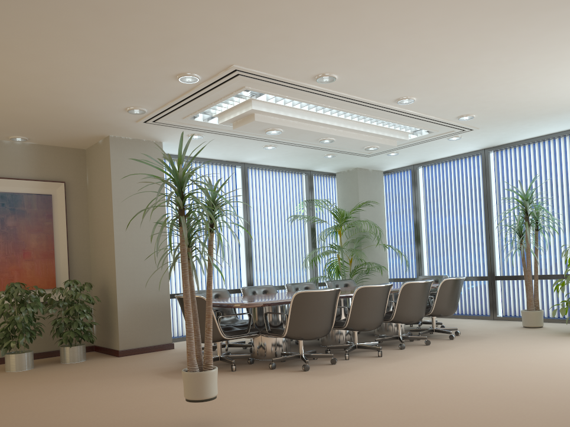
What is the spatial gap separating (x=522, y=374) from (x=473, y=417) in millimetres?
1522

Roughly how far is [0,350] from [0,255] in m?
1.40

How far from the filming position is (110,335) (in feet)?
23.7

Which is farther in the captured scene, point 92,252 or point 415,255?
point 415,255

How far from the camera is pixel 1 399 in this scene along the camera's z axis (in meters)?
4.74

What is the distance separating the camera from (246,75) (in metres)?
5.33

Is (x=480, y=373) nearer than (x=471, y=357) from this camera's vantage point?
Yes

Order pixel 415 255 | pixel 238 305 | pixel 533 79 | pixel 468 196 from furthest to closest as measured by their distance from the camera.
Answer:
pixel 415 255, pixel 468 196, pixel 533 79, pixel 238 305

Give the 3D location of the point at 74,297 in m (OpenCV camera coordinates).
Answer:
(-2.71, 1.09, 6.67)

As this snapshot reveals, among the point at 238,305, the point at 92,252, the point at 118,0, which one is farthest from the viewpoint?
the point at 92,252

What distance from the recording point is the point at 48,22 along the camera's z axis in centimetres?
412

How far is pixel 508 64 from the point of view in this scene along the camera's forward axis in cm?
542

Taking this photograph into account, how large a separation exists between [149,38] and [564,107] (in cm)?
544

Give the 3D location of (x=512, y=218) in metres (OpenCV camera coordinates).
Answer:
(3.93, 0.09, 8.98)

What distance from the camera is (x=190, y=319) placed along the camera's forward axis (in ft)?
11.7

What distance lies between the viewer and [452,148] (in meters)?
9.22

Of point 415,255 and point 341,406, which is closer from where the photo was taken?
point 341,406

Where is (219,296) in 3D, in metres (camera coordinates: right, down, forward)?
(-0.92, 1.16, 7.24)

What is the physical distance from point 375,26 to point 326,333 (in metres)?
3.07

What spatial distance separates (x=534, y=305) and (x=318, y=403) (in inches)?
208

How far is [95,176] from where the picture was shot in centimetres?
769

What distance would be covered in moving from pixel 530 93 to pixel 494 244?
3468mm

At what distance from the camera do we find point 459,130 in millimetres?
7922
